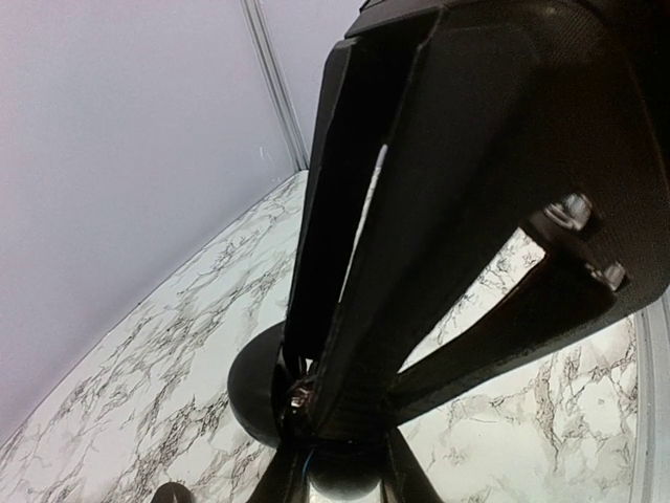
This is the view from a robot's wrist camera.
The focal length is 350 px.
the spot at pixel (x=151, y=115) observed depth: 56.2 cm
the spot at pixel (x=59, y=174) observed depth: 43.6 cm
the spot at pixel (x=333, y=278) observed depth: 8.4 cm
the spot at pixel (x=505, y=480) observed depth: 20.8 cm
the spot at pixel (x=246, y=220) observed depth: 71.4 cm
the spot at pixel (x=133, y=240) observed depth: 57.0 cm
